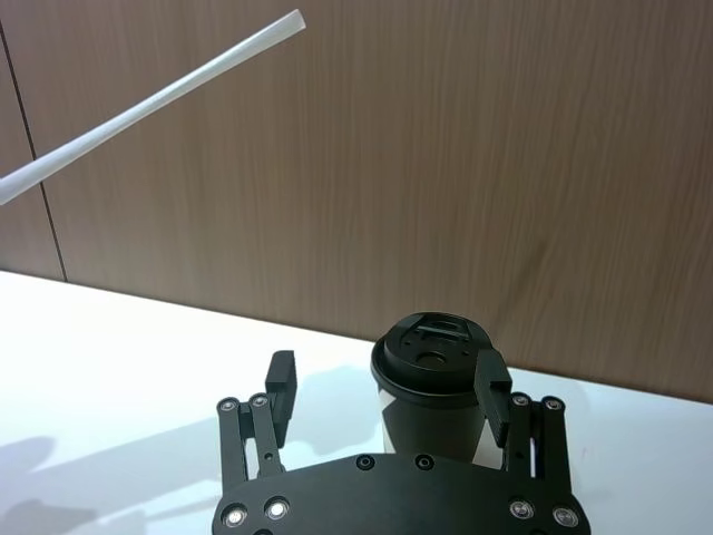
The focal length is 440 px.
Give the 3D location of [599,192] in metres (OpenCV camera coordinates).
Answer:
(0.207, -0.065, 0.372)

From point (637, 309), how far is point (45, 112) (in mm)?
688

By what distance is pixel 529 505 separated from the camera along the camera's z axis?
4.37 inches

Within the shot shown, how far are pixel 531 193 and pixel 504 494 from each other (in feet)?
1.07

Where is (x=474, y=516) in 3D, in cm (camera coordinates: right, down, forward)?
(2.8, 6.1, 10.7)

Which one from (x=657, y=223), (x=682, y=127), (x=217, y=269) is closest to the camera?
(x=682, y=127)

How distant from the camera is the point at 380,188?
43.1cm

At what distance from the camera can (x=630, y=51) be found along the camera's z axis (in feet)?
1.08

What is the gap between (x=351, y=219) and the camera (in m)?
0.45

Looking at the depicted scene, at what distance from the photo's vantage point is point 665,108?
33.5 cm

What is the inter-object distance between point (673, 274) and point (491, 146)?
0.634 ft

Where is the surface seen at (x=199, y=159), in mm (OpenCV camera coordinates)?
(-176, -120, 484)

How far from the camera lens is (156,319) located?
538 mm

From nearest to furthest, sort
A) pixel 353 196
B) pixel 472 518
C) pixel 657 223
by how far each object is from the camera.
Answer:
pixel 472 518, pixel 657 223, pixel 353 196

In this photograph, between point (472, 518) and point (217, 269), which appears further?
point (217, 269)

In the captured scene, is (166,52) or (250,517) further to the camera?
(166,52)

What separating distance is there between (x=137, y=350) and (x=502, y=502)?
45.9 cm

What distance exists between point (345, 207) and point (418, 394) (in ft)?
0.78

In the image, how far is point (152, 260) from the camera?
1.846 feet

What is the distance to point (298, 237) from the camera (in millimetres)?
482

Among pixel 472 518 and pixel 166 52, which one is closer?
pixel 472 518

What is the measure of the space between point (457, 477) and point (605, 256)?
34.3 cm

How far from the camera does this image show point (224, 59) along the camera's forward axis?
20.5 cm
